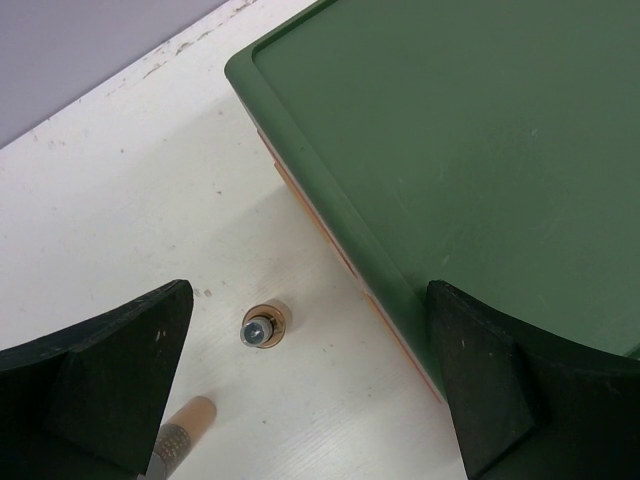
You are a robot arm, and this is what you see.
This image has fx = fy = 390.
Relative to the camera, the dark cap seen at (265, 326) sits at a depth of 0.29 meters.
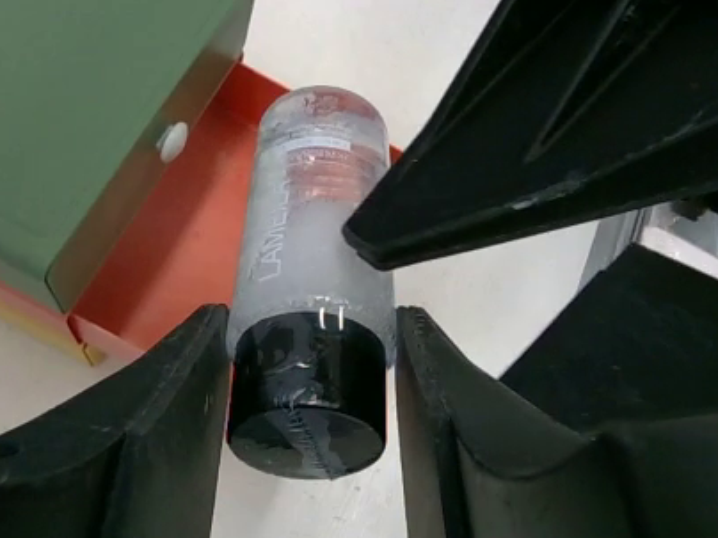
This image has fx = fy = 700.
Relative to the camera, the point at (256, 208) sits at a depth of 0.15 meters.
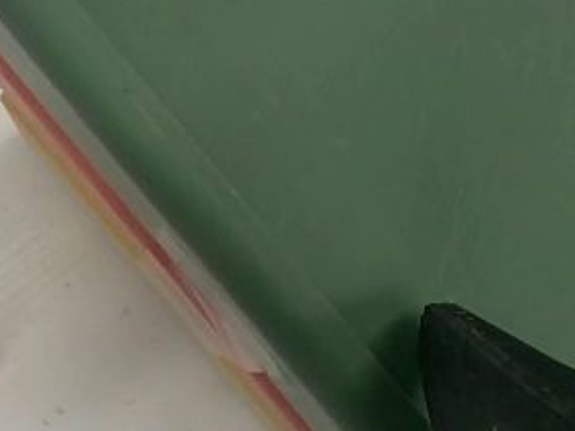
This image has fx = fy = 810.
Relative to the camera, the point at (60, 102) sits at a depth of 0.15 meters.
